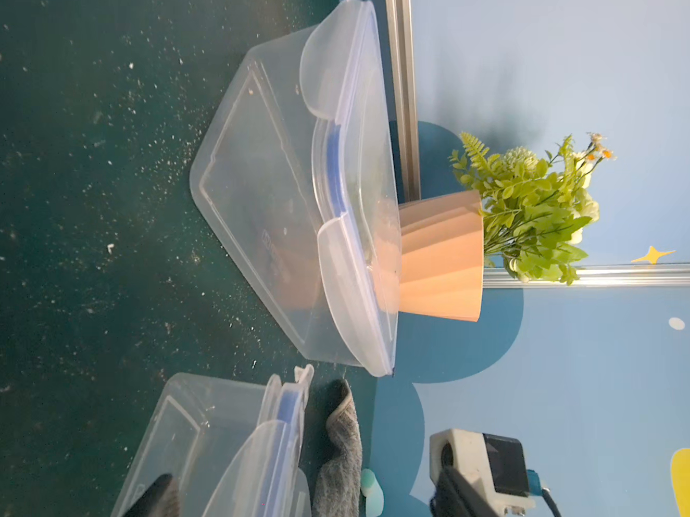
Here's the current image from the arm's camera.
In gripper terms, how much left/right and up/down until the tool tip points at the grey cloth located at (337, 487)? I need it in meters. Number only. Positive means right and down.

(0.030, 0.255)

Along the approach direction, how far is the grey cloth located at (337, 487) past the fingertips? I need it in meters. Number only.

0.170

